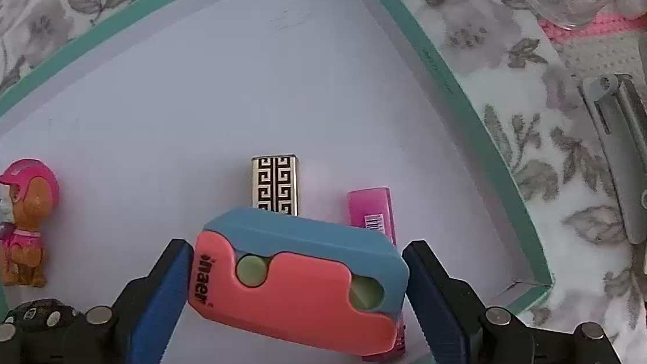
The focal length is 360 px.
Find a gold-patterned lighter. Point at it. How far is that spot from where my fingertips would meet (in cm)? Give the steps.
Where the fingertips would meet: at (297, 247), depth ≈ 12.9 cm
Gold-patterned lighter: at (273, 171), depth ≈ 15.8 cm
Ahead = object depth - fingertip depth = 15.8 - 12.9 = 2.9 cm
Right of the fingertips ≈ -1.0 cm
Down from the fingertips ≈ -2.7 cm
Straight-line distance = √(ahead² + right² + down²) = √(2.9² + (-1.0)² + (-2.7)²) = 4.1 cm
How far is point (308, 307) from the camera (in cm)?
9.9
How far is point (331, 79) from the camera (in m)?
0.184
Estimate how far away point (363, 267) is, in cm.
10.1
